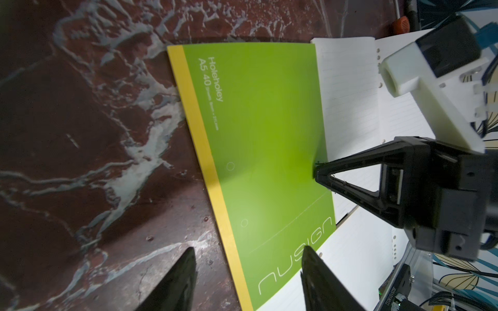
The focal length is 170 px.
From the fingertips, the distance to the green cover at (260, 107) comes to 11 cm.
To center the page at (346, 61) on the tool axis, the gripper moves 13 cm to the right and 9 cm up.
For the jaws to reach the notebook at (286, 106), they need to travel 4 cm to the right, 5 cm up and 11 cm forward.
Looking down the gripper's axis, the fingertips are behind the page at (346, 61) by 19 cm.
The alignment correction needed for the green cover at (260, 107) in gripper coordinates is 1 cm to the right and 5 cm up.
